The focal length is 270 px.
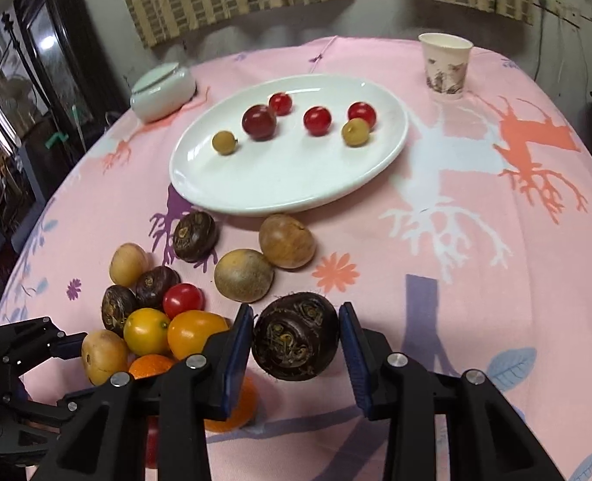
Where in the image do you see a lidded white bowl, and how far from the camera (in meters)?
(162,91), 0.392 meters

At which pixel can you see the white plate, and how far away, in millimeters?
(293, 185), 237 millimeters

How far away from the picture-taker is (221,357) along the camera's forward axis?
0.083 meters

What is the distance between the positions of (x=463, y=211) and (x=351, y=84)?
0.216 metres

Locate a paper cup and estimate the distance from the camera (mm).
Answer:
(445, 65), 240 mm

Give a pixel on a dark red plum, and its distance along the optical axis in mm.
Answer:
(259, 121), 267 mm

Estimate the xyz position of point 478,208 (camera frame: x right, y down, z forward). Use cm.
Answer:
(15.0, -2.7, 18.2)

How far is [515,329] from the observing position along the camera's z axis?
12.7 centimetres

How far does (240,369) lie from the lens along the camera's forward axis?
3.42 inches

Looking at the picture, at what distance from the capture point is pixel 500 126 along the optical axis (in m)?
0.225

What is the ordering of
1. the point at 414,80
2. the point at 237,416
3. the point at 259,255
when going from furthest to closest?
the point at 414,80, the point at 259,255, the point at 237,416

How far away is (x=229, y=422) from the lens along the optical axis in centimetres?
11.6

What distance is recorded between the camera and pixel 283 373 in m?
0.108

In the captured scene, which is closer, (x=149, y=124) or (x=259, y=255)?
(x=259, y=255)

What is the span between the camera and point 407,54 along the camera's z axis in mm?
371

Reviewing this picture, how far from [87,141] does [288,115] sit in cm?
160.6

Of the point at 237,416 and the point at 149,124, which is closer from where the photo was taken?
the point at 237,416

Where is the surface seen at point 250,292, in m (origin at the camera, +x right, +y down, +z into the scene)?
(-0.030, 0.035, 0.175)

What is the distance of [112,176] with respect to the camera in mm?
347

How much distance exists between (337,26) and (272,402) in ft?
3.557

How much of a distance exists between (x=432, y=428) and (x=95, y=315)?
0.287 metres
